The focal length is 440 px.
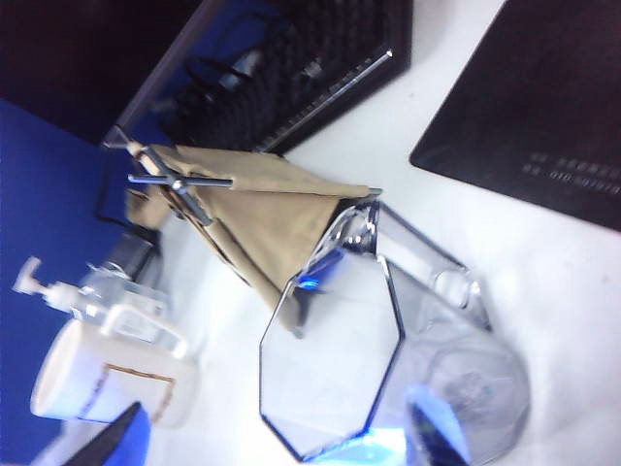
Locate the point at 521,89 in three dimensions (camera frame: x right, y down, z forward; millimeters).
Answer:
(129, -89, 278)

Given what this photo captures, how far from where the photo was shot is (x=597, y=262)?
0.203 meters

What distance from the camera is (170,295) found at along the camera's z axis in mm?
596

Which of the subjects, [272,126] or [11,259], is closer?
[272,126]

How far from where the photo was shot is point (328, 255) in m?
0.189

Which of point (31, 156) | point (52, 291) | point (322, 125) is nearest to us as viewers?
point (322, 125)

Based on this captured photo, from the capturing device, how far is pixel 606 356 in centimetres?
18.4

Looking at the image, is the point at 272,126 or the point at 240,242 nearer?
the point at 240,242

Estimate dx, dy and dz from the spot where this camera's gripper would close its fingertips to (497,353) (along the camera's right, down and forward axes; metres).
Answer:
(0.088, 0.016, 0.098)

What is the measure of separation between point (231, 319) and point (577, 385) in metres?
0.320

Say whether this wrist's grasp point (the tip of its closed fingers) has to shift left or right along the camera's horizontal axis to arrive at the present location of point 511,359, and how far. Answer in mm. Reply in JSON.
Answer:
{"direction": "right", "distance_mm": 101}

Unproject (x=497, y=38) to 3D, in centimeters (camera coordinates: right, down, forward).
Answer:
(12.8, -13.7, 31.4)

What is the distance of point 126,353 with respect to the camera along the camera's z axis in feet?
1.284

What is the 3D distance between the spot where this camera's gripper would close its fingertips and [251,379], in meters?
0.294

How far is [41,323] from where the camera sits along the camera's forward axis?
704 mm

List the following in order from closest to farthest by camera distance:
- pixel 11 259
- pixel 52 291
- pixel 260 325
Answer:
pixel 260 325
pixel 52 291
pixel 11 259

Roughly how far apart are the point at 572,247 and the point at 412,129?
0.543 feet

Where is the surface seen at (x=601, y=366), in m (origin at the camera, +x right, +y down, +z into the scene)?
(0.119, 0.056, 0.185)

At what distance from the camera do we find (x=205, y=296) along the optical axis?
1.672 feet

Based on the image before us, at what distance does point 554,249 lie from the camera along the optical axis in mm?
220

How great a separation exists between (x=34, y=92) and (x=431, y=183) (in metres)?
0.492

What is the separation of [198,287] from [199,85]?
1.032 feet

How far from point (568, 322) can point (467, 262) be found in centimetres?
6.5

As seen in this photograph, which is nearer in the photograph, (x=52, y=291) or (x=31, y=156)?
(x=52, y=291)

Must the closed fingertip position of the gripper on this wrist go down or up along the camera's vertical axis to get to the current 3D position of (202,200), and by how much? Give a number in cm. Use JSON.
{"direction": "up", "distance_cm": 5.7}

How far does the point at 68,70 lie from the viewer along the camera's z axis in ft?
1.657

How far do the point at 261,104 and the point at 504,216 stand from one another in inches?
13.08
